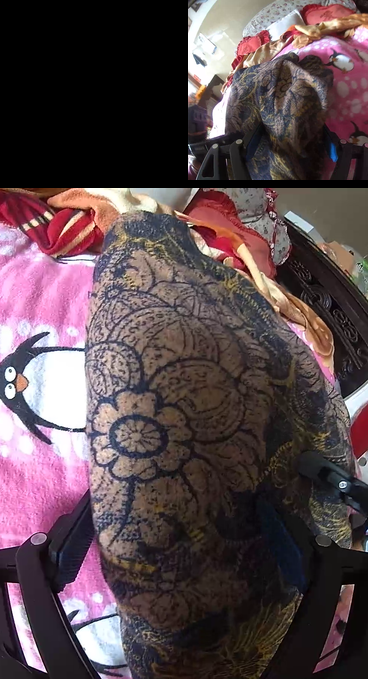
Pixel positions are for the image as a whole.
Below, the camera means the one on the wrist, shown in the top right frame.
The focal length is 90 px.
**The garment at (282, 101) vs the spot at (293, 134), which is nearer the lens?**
The spot at (293, 134)

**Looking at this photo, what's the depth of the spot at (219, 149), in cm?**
6.5 centimetres

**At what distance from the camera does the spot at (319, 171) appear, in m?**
0.069 metres

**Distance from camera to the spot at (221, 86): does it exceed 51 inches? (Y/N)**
Y

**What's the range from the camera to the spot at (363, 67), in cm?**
9.3 centimetres

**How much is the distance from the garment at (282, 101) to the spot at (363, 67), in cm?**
14.0 centimetres

